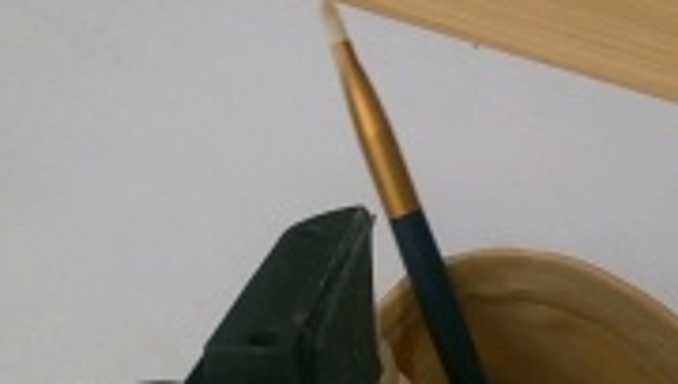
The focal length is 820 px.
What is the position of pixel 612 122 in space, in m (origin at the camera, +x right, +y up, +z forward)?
(0.101, 0.026, 0.294)

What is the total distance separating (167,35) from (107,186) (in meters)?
0.091

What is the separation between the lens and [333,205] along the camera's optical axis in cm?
30.3

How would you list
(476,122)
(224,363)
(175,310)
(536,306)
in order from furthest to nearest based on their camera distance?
(476,122), (175,310), (536,306), (224,363)

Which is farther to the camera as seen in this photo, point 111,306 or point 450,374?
point 111,306

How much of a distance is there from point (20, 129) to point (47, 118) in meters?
0.012

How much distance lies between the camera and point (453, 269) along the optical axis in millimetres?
173

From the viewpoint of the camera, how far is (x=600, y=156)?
0.285 m

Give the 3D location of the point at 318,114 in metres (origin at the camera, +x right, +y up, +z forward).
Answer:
(-0.007, 0.030, 0.339)

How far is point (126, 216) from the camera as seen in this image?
1.071ft

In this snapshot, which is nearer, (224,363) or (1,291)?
(224,363)

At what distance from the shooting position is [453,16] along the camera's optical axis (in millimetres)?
393

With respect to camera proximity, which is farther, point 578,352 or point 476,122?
point 476,122

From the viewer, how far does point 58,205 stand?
34.1cm

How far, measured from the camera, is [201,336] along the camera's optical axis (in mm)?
279

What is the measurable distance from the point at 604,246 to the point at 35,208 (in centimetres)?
21.8

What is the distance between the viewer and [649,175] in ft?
0.899

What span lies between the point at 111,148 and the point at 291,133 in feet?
0.249

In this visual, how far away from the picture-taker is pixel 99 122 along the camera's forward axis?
1.211 feet

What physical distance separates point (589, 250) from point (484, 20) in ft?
0.525

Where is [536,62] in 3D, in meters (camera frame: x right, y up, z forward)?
(0.088, 0.057, 0.357)

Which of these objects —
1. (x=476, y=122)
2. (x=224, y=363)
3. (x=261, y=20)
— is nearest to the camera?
(x=224, y=363)

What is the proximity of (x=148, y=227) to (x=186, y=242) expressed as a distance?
19mm
